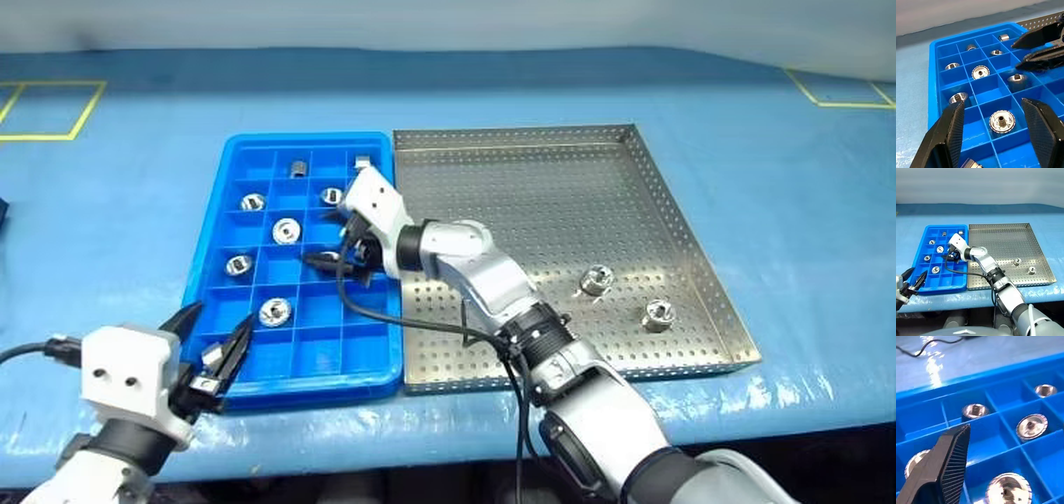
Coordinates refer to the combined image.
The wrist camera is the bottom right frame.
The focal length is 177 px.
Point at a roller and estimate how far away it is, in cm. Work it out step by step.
Location: (1008, 496)
Edges: (985, 494), (1031, 494)
Span in the image = 1031 − 985 = 46 px
True span ≈ 3.9 cm
Distance from the camera = focal length × true span ÷ span in the image = 177 × 3.9 ÷ 46 = 15.0 cm
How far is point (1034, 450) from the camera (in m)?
0.177
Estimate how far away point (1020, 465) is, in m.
0.173
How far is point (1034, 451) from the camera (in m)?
0.178
